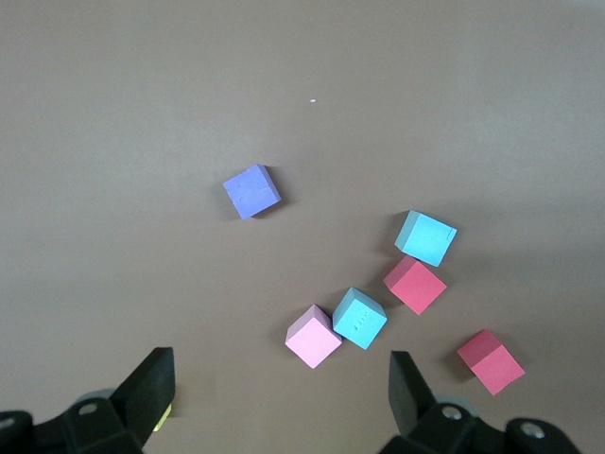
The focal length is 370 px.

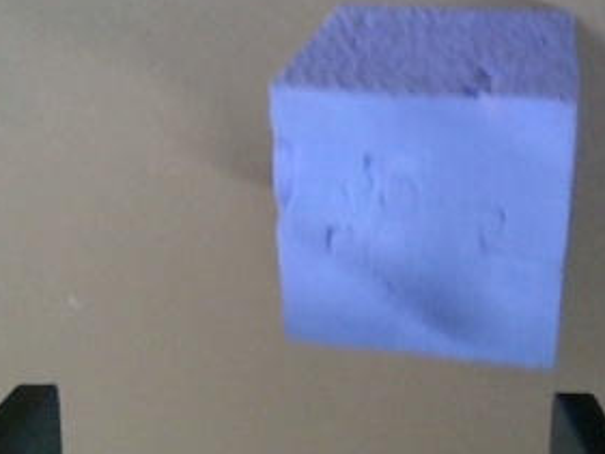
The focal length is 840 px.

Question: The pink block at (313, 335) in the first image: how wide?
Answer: Approximately 2.9 in

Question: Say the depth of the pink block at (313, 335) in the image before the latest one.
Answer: Approximately 21.9 in

